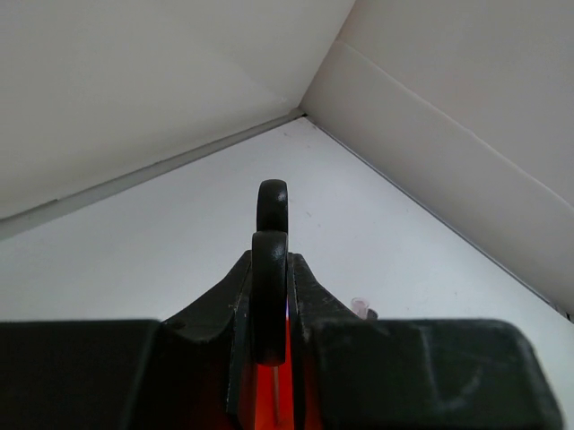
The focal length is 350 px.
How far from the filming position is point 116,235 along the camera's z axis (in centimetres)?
31.1

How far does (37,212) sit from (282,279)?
0.284 metres

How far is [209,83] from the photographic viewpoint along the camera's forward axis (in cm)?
40.0

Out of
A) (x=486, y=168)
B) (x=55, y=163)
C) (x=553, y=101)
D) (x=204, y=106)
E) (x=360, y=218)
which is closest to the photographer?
(x=55, y=163)

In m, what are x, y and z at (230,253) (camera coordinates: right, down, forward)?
(-0.061, 0.035, 0.359)

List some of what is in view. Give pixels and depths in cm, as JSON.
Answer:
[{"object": "black-handled scissors", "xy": [272, 233], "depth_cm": 11.0}]

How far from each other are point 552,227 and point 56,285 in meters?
0.763

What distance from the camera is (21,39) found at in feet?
0.684

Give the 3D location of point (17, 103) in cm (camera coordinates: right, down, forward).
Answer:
(-18.2, -7.8, 23.2)

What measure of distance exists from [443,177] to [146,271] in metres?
0.593

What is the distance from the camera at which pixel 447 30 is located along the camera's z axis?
23.18 inches

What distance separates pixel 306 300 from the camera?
9.1 cm

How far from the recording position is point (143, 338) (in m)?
0.037

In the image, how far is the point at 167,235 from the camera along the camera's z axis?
0.337 metres

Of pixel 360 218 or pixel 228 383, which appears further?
pixel 360 218

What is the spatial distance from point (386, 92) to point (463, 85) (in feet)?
0.443

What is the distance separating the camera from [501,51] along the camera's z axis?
569 mm

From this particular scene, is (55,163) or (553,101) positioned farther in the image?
(553,101)
